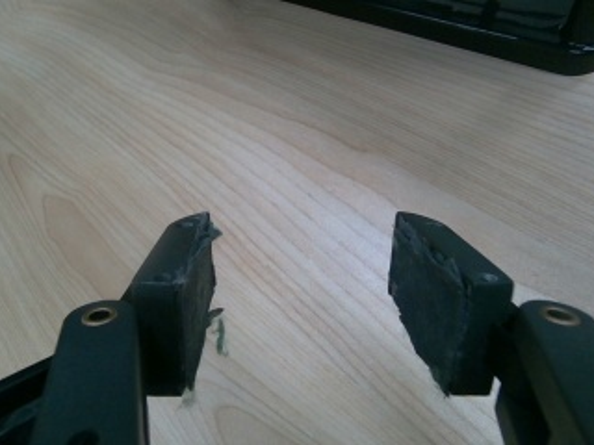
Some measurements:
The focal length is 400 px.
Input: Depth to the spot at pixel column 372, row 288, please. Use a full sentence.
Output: From where the picture was taken, the spot at pixel column 372, row 288 is about 16.6 centimeters away.
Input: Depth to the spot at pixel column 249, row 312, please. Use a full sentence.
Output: From where the picture was taken, the spot at pixel column 249, row 312 is about 17.3 centimeters away.
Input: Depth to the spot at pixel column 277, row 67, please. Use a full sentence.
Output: From where the picture was taken, the spot at pixel column 277, row 67 is about 23.8 centimeters away.
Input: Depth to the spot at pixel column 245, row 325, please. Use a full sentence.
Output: From where the picture was taken, the spot at pixel column 245, row 325 is about 17.1 centimeters away.
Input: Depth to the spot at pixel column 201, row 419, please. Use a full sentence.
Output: From where the picture was taken, the spot at pixel column 201, row 419 is about 15.7 centimeters away.
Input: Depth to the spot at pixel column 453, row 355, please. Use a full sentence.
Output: From where the picture was taken, the spot at pixel column 453, row 355 is about 7.8 centimeters away.
